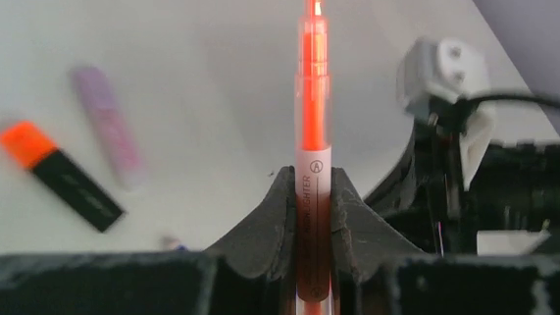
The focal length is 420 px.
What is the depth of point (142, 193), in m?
0.353
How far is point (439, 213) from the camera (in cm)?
25.4
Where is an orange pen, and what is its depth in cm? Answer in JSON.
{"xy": [313, 146], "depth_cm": 10.7}
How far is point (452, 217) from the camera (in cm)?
23.8
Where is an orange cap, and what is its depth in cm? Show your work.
Position in the image: (25, 141)
Endpoints: (11, 127), (43, 159)
Apparent size = sqrt((43 - 11)^2 + (159 - 127)^2) = 45 px
Real size: about 3.4 cm
Depth = focal length * real size / apparent size = 420 * 3.4 / 45 = 31.7 cm
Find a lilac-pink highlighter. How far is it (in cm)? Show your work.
Position in the image: (96, 95)
Endpoints: (83, 67), (138, 185)
Apparent size = sqrt((138 - 83)^2 + (185 - 67)^2) = 130 px
Real size: about 11.6 cm
Depth = focal length * real size / apparent size = 420 * 11.6 / 130 = 37.5 cm
